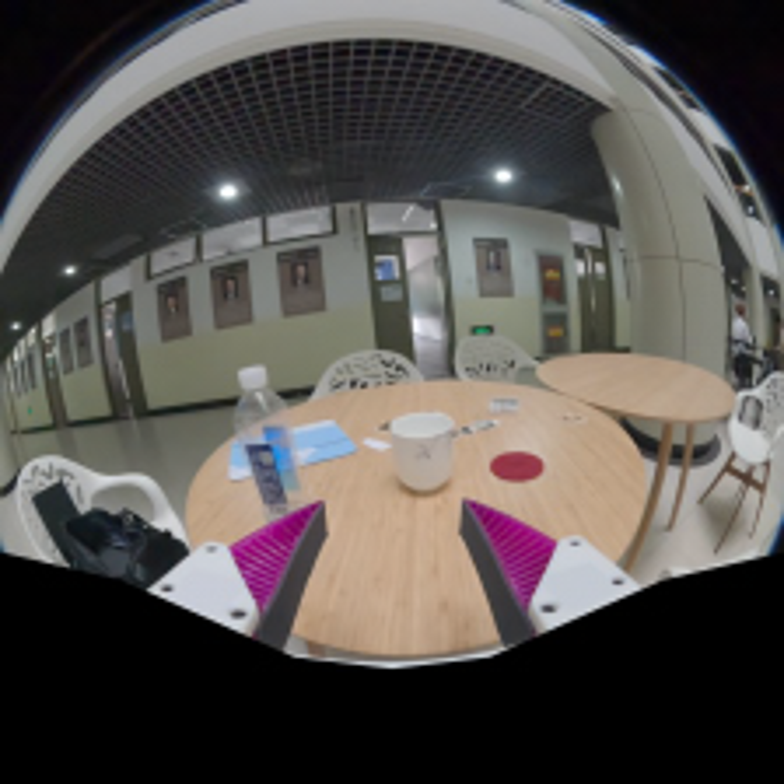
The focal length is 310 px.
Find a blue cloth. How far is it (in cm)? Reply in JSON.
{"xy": [309, 449], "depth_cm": 59.3}
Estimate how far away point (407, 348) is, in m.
4.34
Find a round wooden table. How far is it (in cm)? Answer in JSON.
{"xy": [386, 561], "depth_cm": 29.4}
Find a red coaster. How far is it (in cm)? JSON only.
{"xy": [516, 463], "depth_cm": 46.0}
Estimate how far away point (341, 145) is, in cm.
192.0
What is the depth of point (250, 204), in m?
2.80
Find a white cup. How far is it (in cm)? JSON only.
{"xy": [421, 449], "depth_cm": 38.5}
